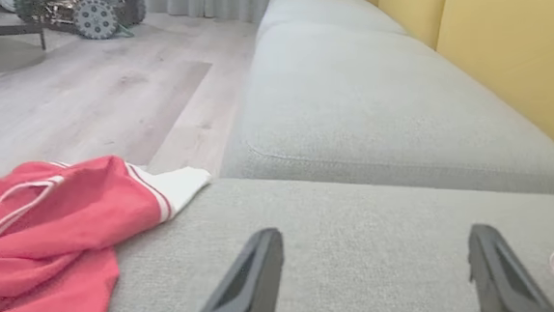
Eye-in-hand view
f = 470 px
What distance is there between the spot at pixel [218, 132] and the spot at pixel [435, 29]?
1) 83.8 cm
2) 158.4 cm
1) 83.8 cm
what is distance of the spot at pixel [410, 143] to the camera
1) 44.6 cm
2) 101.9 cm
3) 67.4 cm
3) 67.4 cm
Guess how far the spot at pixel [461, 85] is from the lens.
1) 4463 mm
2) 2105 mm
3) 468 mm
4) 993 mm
4) 993 mm
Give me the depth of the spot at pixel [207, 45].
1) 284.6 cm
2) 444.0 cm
1) 284.6 cm
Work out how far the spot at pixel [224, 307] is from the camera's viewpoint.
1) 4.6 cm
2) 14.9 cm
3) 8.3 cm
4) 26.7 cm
3) 8.3 cm
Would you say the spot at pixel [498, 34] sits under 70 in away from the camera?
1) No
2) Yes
2) Yes
